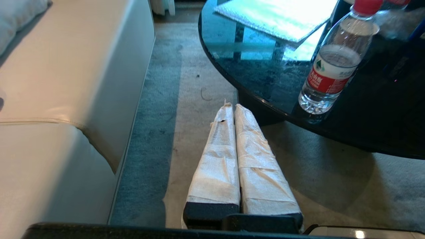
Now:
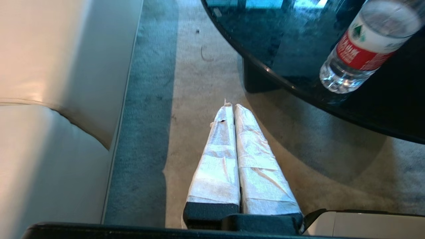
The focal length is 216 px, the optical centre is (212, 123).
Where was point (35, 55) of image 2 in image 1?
[68, 85]
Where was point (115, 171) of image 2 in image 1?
[117, 200]
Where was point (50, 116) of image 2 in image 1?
[75, 132]
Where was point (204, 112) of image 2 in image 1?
[203, 145]
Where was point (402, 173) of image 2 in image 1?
[393, 201]
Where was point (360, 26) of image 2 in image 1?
[319, 61]
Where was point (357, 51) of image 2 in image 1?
[321, 78]
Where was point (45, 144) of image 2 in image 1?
[68, 156]
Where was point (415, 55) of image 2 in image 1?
[373, 87]
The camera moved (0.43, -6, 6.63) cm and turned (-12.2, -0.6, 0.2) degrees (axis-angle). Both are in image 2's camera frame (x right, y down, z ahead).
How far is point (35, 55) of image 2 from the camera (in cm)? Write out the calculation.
In image 1: (68, 85)
Lens distortion: small
Corrected for the turn = (68, 85) rotated by (12.2, 0.6, -0.2) degrees = (62, 36)
Shift in x = 62 - 35 = 27 px
Pixels from centre = 62 - 212 = -150 px
Depth = (focal length * move right - pixels from centre * move ahead) / shift = (216 * 0.43 - (-150) * 6.63) / 27 = (92.88 - (-994.5)) / 27 = 1087.38 / 27 = 40.3 cm
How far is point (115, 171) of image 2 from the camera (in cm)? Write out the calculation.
In image 1: (117, 200)
Lens distortion: small
Corrected for the turn = (117, 200) rotated by (12.2, 0.6, -0.2) degrees = (125, 151)
Shift in y = 151 - 171 = -20 px
Pixels from centre = 151 - 123 = 28 px
Depth = (focal length * move down - pixels from centre * move ahead) / shift = (216 * (-6) - 28 * 6.63) / (-20) = (-1296 - 185.64) / (-20) = -1481.64 / (-20) = 74.1 cm
